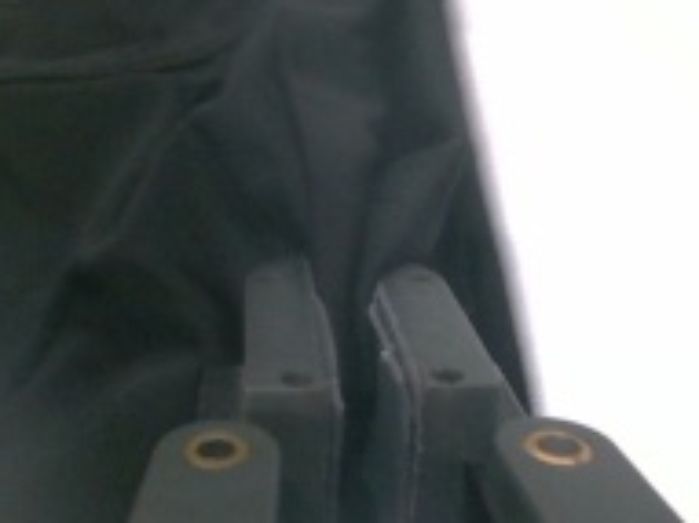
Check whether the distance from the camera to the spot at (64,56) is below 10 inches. yes
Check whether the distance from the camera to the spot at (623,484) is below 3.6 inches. yes
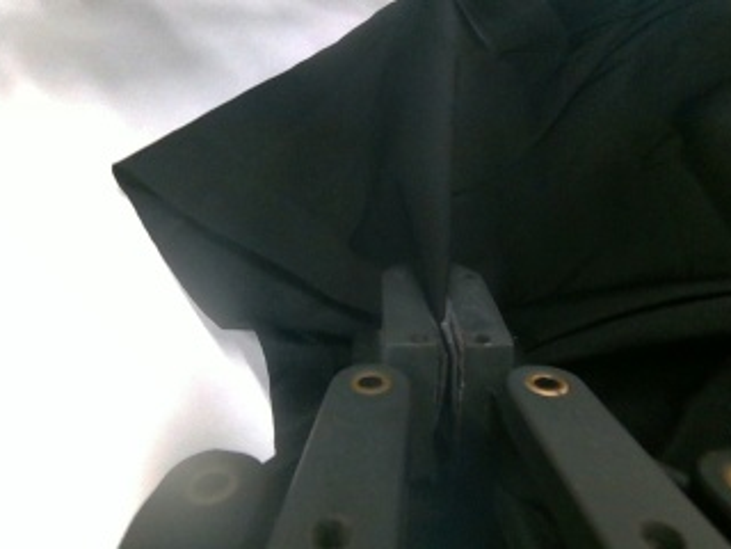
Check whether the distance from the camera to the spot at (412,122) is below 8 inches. yes
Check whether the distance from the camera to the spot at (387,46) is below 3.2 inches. no
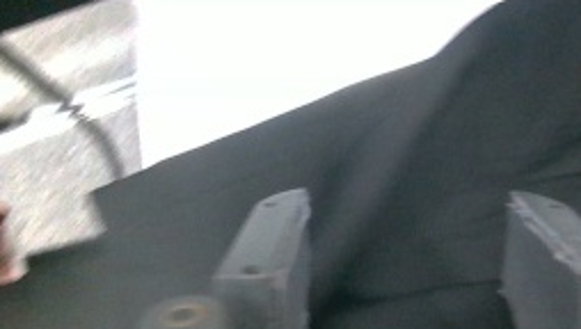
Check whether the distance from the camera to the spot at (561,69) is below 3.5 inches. no
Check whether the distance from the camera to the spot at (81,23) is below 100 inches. yes
